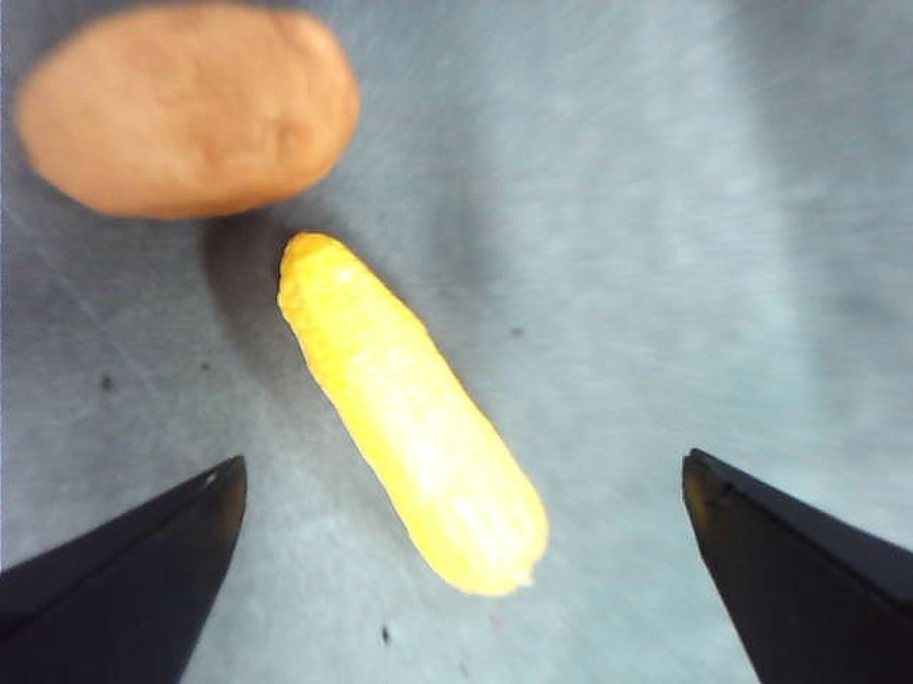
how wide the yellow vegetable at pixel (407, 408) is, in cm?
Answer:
3.9 centimetres
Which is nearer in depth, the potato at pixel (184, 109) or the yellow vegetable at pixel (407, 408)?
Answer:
the potato
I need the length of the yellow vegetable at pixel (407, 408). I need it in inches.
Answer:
5.4 inches
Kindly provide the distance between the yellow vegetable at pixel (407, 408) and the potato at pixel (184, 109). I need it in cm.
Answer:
10.4 centimetres
